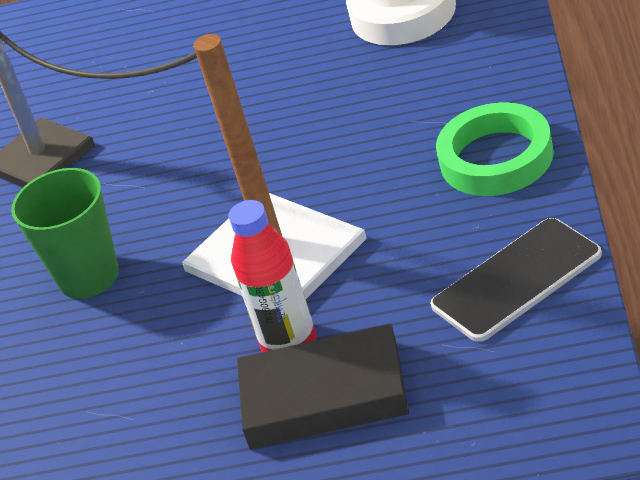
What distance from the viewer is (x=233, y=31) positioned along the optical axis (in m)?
1.921

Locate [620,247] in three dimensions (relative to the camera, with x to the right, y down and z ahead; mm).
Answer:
(416, 10, 2468)

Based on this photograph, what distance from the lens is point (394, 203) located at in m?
1.650

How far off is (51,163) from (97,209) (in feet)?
0.701

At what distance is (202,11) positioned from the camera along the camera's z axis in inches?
77.34

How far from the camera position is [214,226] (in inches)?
66.26

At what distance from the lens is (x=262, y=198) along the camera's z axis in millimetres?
1573

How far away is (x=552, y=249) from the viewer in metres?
1.545

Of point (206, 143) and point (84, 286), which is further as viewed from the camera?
point (206, 143)

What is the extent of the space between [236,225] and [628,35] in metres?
1.522

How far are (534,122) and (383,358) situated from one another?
1.033ft

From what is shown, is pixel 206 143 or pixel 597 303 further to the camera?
pixel 206 143

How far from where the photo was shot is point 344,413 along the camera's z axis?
1442mm

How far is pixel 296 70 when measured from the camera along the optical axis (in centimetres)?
184.2

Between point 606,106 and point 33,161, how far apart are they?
116.4 centimetres

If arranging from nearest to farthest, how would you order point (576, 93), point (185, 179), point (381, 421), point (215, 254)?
point (381, 421), point (215, 254), point (185, 179), point (576, 93)

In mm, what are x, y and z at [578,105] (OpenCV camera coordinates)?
(394, -205, 2719)

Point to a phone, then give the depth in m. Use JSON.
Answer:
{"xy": [515, 279], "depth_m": 1.528}
